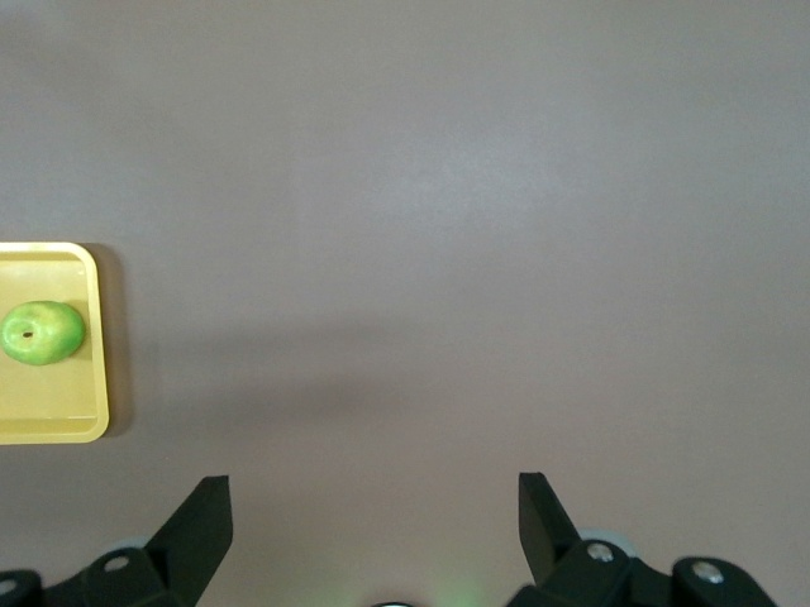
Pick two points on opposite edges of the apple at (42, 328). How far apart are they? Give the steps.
Actual size ≈ 7.7 cm
Edges: (42, 301), (42, 364)
Size in the image = 364 - 301 = 63 px
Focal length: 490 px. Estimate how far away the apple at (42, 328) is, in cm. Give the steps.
Distance from the camera = focal length * actual size / size in the image = 490 * 7.7 / 63 = 59.9 cm
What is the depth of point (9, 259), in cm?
63.0
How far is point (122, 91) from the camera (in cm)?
61.4
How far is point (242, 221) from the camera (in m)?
0.638
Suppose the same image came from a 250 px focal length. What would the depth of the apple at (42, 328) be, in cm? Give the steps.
Distance from the camera = focal length * actual size / size in the image = 250 * 7.7 / 63 = 30.6 cm
